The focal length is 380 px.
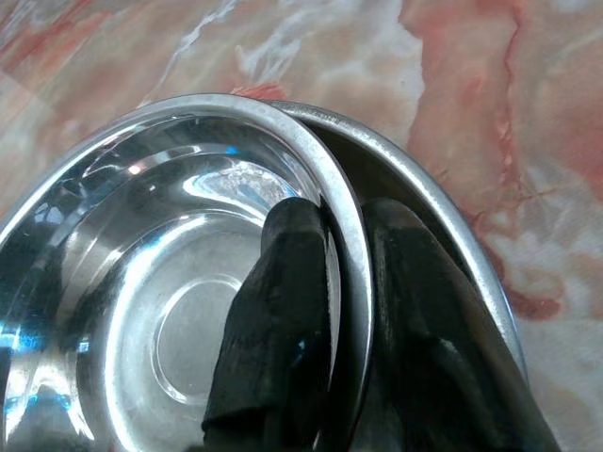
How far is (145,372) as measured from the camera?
0.14 meters

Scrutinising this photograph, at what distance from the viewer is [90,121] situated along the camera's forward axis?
0.24 meters

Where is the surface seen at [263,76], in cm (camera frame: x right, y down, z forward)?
(-1.8, -7.5, 19.8)

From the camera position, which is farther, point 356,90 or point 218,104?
point 356,90

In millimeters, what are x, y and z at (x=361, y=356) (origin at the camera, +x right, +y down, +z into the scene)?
(11, 24, 67)

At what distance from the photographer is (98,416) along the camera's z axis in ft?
0.45

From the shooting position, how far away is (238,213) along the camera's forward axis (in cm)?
15.0

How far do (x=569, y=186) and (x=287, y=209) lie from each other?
0.323 feet

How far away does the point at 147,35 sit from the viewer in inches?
10.40

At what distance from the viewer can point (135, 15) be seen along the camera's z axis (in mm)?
285

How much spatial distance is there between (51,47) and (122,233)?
25.6 cm

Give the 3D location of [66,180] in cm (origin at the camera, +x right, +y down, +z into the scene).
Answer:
(-8.7, -1.5, 14.2)

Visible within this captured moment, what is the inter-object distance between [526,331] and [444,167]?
2.44 inches

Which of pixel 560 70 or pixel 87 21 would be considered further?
pixel 87 21

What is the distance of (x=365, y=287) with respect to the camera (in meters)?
0.07

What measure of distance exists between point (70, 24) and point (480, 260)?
0.38 m

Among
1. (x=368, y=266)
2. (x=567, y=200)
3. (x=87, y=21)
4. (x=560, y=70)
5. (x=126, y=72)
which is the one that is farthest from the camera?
(x=87, y=21)

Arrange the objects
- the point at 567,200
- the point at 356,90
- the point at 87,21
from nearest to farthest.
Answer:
the point at 567,200 < the point at 356,90 < the point at 87,21

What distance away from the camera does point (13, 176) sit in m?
0.25

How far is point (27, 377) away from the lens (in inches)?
5.41

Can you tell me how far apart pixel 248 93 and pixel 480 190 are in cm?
12.2

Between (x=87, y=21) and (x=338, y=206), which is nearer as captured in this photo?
(x=338, y=206)
